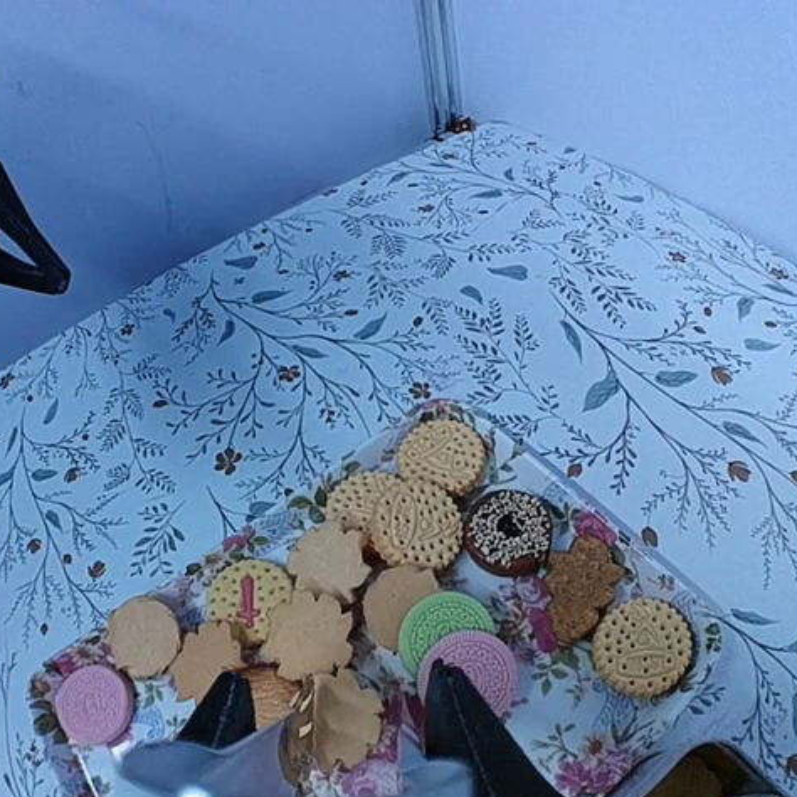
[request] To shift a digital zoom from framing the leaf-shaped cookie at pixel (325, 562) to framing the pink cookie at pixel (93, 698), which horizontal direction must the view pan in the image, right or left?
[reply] Left.
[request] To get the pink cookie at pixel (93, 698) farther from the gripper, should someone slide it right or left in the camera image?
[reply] Left.
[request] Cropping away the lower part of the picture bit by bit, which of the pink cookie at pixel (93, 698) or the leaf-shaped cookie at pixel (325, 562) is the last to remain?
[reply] The leaf-shaped cookie.
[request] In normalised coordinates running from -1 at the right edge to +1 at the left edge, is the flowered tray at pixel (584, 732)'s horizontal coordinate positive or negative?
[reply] Negative.
